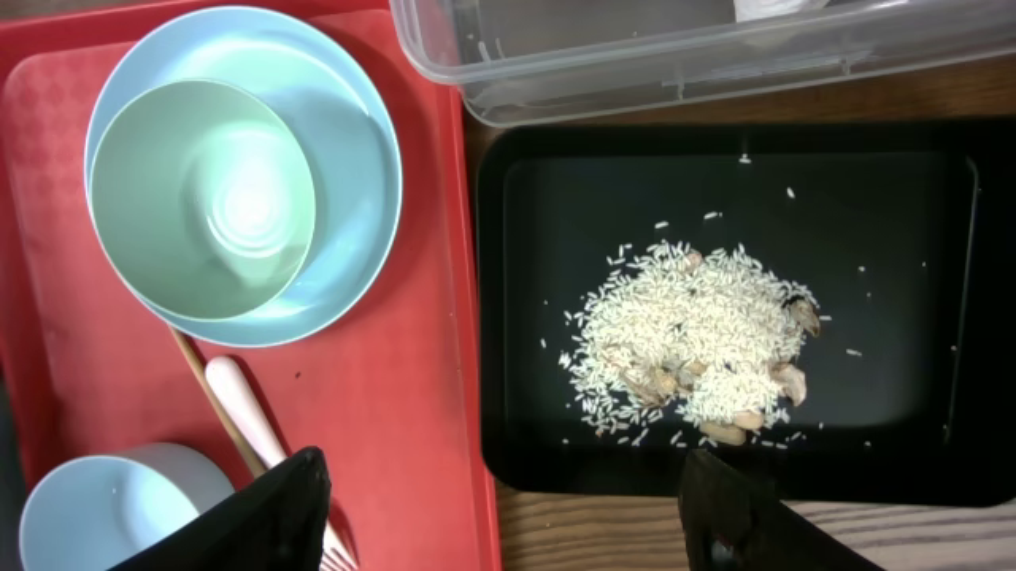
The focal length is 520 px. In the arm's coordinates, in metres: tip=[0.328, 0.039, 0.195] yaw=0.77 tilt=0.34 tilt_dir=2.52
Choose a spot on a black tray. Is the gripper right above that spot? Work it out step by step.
Black tray: pixel (540, 318)
Spot straight below the gripper: (527, 311)
Gap right in the picture ≈ 0.007 m
Gap up in the picture ≈ -0.004 m
Picture right, in the arm's axes = (cos(yaw), sin(yaw)) = (cos(0.77), sin(0.77)) = (0.718, 0.696)
Picture up, in the arm's axes = (-sin(yaw), cos(yaw)) = (-0.696, 0.718)
Move = gap right · picture right + gap up · picture up = 0.007 · (0.718, 0.696) + (-0.004) · (-0.696, 0.718) = (0.008, 0.002) m
Goal = tip + move = (0.328, 0.039) + (0.008, 0.002) = (0.336, 0.041) m
Length of the move = √(0.008² + 0.002²) = 0.008 m
Lined up (within 0.02 m)? 0.008 < 0.02, so yes
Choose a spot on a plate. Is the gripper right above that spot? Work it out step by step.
Plate: pixel (357, 159)
Spot straight below the gripper: (527, 311)
Gap right in the picture ≈ -0.095 m
Gap up in the picture ≈ 0.086 m
Picture right, in the arm's axes = (cos(yaw), sin(yaw)) = (cos(0.77), sin(0.77)) = (0.718, 0.696)
Picture up, in the arm's axes = (-sin(yaw), cos(yaw)) = (-0.696, 0.718)
Move = gap right · picture right + gap up · picture up = -0.095 · (0.718, 0.696) + 0.086 · (-0.696, 0.718) = (-0.128, -0.004) m
Goal = tip + move = (0.328, 0.039) + (-0.128, -0.004) = (0.200, 0.035) m
Length of the move = √((-0.128)² + (-0.004)²) = 0.128 m
Lined up (within 0.02 m)? 0.128 ≥ 0.02, so no
